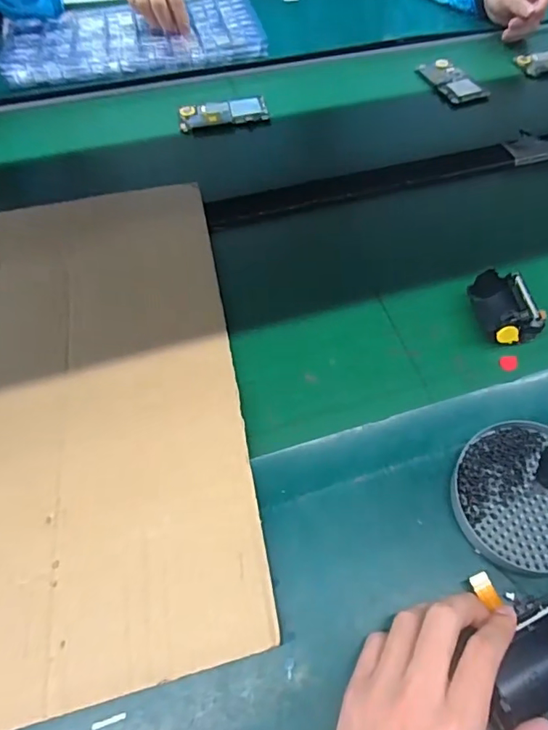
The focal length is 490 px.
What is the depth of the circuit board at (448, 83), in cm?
75.9
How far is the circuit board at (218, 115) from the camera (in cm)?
69.7
